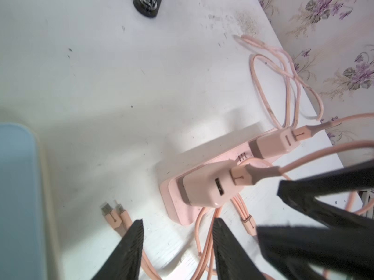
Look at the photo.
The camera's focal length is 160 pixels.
Between point (249, 235) and point (258, 47), the object deeper in the scene is point (258, 47).
Comparing point (232, 176) with point (123, 188), the nearer to the camera is point (232, 176).
The segment joining point (87, 150) and point (258, 47) has a length of 43 cm.
Point (87, 150) is at a depth of 14 cm.
